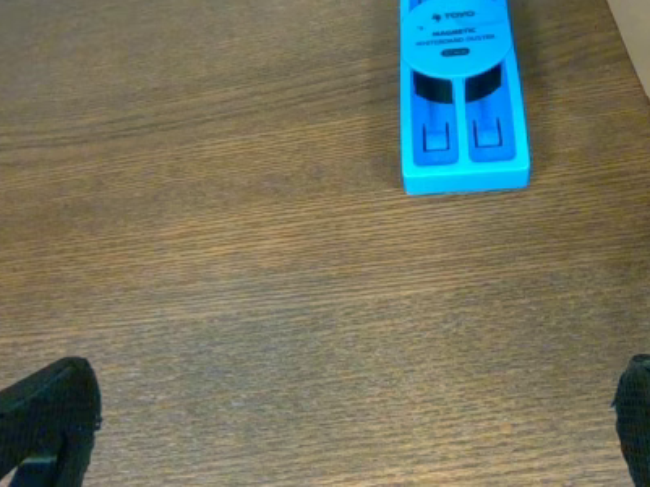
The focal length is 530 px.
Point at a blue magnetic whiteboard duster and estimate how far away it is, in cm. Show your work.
Location: (464, 124)
Opposite edges: (401, 75), (516, 66)
Span in the image = √((516 − 401)² + (75 − 66)²) = 115 px
Real span ≈ 5.1 cm
Distance from the camera = focal length × real span ÷ span in the image = 530 × 5.1 ÷ 115 = 23.5 cm
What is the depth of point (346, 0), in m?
0.307
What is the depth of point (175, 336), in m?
0.219
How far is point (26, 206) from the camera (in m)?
0.268
